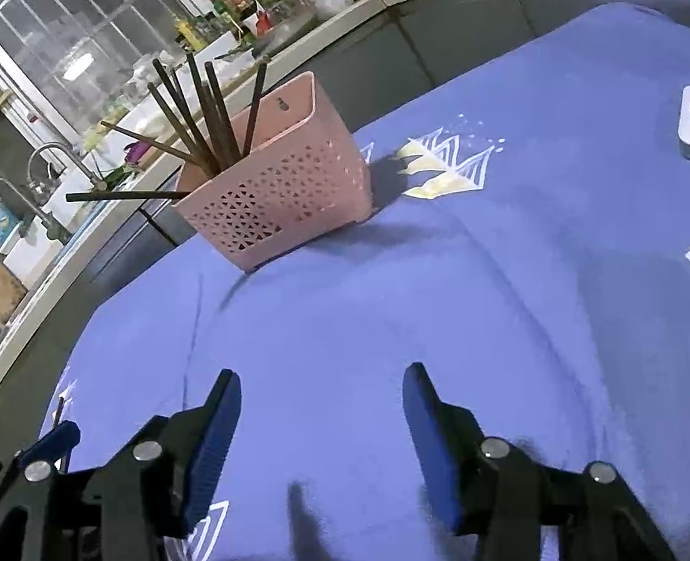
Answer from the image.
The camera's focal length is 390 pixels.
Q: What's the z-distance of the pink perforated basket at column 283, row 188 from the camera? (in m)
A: 0.312
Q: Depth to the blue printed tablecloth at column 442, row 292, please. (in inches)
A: 9.3
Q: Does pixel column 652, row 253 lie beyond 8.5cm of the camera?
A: Yes
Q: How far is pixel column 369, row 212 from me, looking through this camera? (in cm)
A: 33.2
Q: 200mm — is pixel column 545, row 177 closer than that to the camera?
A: No
